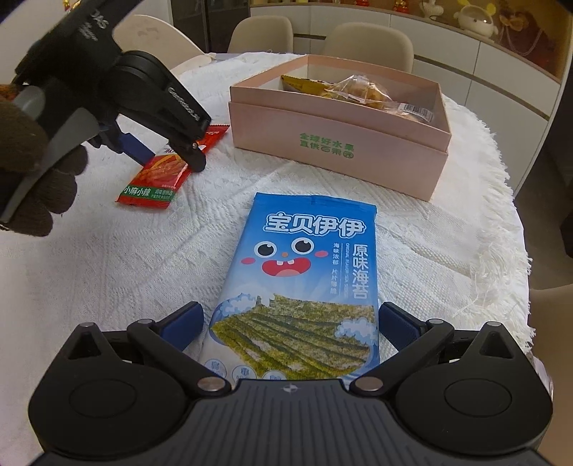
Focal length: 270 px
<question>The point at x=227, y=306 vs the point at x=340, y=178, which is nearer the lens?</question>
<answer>The point at x=227, y=306</answer>
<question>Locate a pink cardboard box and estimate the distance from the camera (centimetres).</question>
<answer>x=333, y=143, 20.3 cm</answer>
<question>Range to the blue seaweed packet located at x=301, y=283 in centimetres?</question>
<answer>13.9 cm</answer>
